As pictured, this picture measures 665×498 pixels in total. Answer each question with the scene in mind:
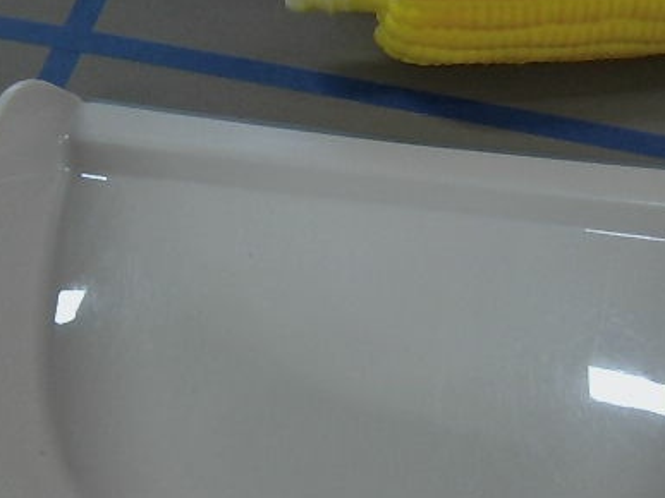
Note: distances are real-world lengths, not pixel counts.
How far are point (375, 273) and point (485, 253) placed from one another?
34mm

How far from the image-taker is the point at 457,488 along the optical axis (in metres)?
0.200

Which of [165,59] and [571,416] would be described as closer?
[571,416]

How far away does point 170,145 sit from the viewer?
0.819 ft

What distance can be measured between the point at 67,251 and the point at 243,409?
71mm

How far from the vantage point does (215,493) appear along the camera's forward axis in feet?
0.647

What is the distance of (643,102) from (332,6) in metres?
0.110

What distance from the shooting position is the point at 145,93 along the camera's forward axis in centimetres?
26.8

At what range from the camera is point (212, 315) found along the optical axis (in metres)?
0.224

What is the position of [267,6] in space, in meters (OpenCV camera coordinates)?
(-0.023, -0.086, 0.292)

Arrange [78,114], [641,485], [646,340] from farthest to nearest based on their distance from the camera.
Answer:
[78,114] → [646,340] → [641,485]

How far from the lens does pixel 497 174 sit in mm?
249

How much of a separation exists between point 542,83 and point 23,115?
0.548 feet

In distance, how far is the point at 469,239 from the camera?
239mm

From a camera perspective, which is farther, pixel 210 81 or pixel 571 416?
pixel 210 81

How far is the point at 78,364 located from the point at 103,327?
0.50 inches

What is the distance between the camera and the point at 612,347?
0.222 m

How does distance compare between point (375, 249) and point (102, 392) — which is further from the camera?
point (375, 249)

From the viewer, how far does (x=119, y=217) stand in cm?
23.9

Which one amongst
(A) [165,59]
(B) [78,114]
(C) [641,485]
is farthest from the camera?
(A) [165,59]

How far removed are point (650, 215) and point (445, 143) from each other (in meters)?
0.067

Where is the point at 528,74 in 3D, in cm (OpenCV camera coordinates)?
(6.8, -6.0, 27.9)

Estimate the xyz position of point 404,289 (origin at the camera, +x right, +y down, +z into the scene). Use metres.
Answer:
(0.021, 0.012, 0.230)
